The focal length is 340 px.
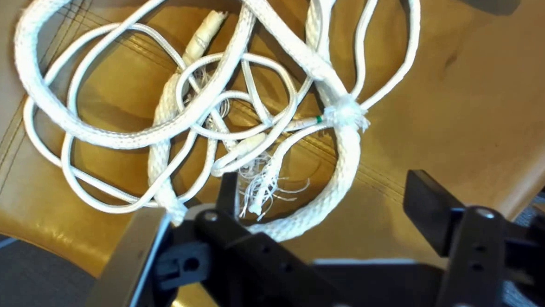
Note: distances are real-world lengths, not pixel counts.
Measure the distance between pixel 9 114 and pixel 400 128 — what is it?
0.32m

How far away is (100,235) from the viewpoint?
0.989 ft

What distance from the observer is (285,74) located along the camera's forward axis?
0.27m

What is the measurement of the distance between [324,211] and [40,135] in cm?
24.6

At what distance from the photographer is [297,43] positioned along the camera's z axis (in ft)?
0.80

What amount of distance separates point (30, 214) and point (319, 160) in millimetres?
257

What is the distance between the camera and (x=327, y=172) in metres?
0.28

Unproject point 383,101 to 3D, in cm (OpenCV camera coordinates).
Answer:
(8.9, -4.2, 27.6)

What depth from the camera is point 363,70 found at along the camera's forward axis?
269 millimetres

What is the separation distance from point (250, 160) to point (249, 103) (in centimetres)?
4.6

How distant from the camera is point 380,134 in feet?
0.92

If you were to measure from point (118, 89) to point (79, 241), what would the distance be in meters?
0.14

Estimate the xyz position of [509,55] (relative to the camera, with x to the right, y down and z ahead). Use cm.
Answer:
(17.8, -7.4, 25.9)

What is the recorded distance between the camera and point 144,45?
28.1 cm

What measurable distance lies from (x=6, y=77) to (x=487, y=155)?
0.39 metres

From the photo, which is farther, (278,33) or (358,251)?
(358,251)

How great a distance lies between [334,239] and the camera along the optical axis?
0.973 feet

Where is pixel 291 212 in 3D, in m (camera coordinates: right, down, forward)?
(0.016, 0.050, 0.290)

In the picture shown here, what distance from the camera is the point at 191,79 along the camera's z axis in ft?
0.88
